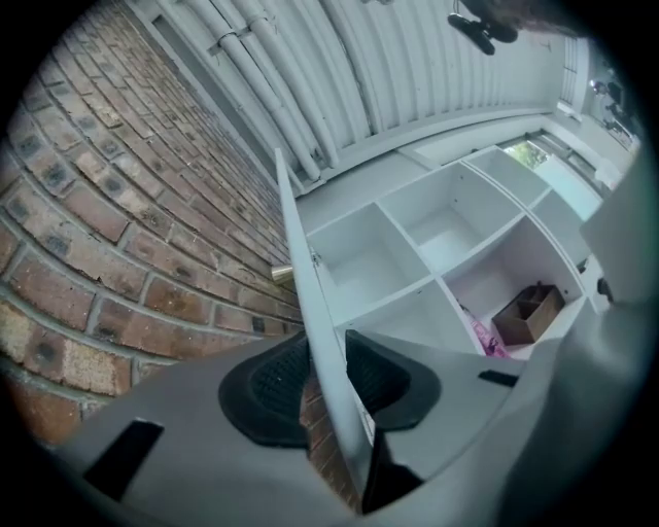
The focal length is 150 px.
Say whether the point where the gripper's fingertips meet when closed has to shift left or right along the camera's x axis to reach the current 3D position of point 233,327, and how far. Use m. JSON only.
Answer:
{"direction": "left", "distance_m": 0.188}

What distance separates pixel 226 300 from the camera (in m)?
0.269

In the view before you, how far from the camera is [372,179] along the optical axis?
42.99 inches

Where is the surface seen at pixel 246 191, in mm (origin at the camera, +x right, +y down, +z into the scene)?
(-331, -275, 558)

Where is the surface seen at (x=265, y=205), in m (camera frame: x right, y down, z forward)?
(-0.300, -0.258, 0.685)

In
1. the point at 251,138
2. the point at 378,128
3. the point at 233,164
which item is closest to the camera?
the point at 233,164

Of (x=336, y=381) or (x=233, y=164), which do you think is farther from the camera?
(x=233, y=164)

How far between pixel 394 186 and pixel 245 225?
978 millimetres

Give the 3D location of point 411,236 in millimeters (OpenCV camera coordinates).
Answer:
(375, -106, 648)

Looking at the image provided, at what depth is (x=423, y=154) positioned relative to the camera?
1.130 metres

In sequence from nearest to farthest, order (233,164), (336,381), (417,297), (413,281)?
(336,381) < (417,297) < (413,281) < (233,164)

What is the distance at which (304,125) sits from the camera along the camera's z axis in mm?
982

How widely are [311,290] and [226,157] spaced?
0.697 metres

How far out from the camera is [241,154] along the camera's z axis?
65.5cm

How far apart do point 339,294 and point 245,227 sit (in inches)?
17.11

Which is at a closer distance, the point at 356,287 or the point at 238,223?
the point at 238,223

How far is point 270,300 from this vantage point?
1.348 ft

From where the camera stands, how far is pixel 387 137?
1093 mm

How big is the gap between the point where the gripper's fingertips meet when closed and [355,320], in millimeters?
284

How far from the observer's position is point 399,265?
1.871 feet

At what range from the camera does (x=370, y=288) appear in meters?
0.606

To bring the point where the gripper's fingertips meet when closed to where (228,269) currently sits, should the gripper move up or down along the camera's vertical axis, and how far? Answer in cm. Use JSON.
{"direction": "up", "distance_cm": 3.2}

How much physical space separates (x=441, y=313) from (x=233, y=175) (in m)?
0.827

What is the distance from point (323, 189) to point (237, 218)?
0.966 meters

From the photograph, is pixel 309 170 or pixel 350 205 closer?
pixel 309 170

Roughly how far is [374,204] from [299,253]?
0.462 metres

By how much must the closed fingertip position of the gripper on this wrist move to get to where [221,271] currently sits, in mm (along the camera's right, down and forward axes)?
(-234, -29, 181)
